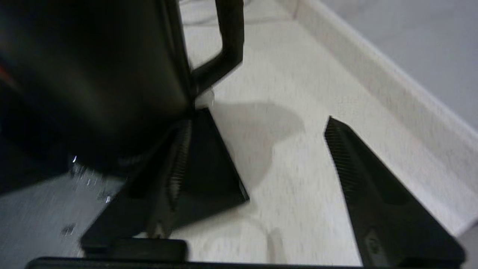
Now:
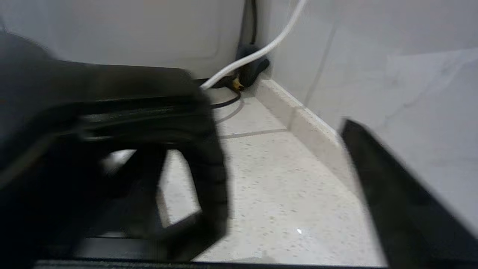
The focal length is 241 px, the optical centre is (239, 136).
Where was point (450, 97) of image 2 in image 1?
out of view
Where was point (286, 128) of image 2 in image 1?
[291, 17]
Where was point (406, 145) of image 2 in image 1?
[387, 14]
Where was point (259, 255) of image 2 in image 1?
[263, 98]
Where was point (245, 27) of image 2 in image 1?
out of view
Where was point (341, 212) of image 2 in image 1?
[330, 77]
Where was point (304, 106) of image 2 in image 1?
out of view
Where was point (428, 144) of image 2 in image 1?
[404, 10]
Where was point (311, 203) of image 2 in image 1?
[307, 70]
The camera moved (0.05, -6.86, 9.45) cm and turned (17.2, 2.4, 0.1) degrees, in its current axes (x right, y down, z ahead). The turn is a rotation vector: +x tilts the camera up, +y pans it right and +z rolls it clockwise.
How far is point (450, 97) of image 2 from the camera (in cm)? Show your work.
In image 1: out of view, so can't triangulate
Depth ~ 21.4 cm
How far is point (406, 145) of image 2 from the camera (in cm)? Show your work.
In image 1: (387, 14)
Lens distortion: small
With the camera's turn undone = (387, 14) rotated by (-17.2, -2.4, -0.1) degrees = (360, 96)
Shift in y = 96 - 145 = -49 px
Pixels from centre = 96 - 136 = -40 px
Depth = (focal length * move down - pixels from centre * move ahead) / shift = (241 * (-6.86) - (-40) * 9.45) / (-49) = (-1653.26 - (-378)) / (-49) = -1275.26 / (-49) = 26.0 cm
